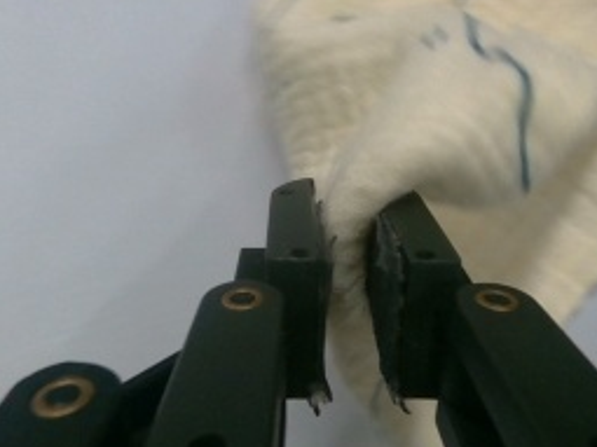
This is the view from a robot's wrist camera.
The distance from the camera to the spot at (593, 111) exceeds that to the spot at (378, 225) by 5.2 centimeters.
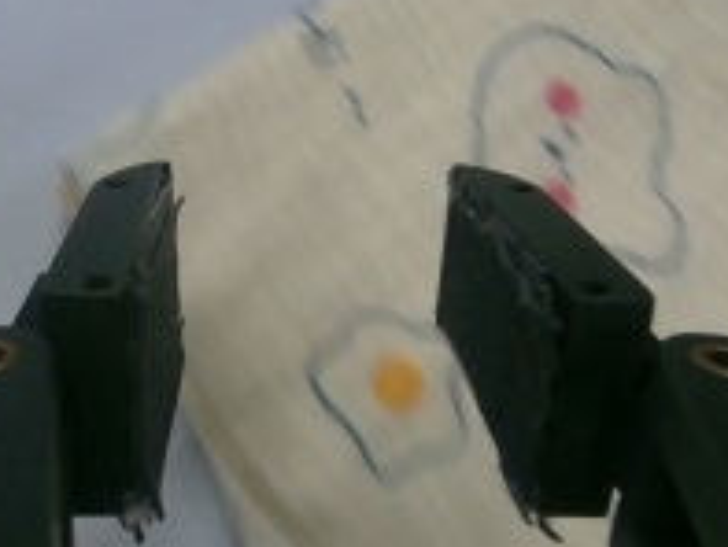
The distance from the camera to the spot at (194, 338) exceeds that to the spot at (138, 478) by 7.1 centimeters.
